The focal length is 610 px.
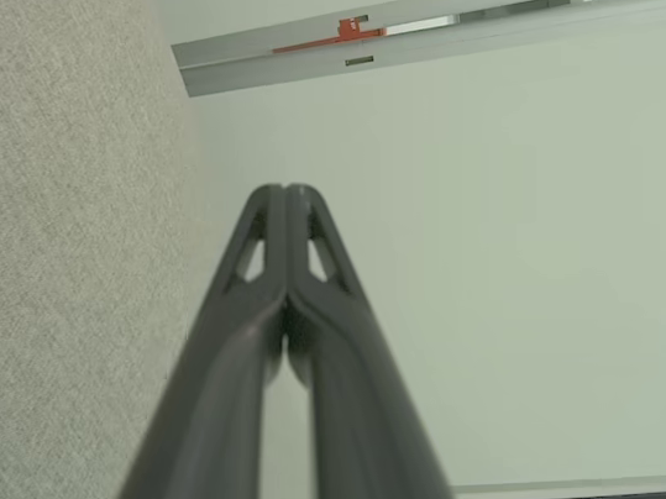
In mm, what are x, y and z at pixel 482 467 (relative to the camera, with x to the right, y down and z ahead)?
(293, 426, 1285)

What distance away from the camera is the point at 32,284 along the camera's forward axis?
0.224 m

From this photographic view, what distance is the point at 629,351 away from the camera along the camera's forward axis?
3.474ft

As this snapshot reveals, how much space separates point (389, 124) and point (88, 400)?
24.18 inches

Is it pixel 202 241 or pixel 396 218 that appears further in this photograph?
pixel 396 218

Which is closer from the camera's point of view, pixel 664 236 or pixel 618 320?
pixel 664 236

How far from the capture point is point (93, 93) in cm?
27.7

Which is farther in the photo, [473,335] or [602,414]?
[602,414]

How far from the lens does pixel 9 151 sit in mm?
214

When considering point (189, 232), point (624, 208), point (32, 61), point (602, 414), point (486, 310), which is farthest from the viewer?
point (602, 414)

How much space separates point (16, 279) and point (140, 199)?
11.2 centimetres

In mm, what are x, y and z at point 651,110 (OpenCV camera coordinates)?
(402, -177, 782)

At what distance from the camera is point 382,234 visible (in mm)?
915

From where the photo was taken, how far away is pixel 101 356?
0.268 metres

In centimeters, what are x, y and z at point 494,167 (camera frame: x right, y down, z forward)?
(22.0, -11.4, 83.7)

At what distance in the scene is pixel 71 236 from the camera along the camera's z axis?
25.0 cm

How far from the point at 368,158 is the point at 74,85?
59.7cm

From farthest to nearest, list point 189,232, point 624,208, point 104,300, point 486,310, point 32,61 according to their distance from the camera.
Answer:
point 486,310
point 624,208
point 189,232
point 104,300
point 32,61

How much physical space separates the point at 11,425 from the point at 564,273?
34.56 inches

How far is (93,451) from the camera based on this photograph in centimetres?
25.7

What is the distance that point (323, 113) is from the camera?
0.787 meters

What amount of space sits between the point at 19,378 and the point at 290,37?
1.948ft

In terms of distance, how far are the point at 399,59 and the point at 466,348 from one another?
53.9 centimetres
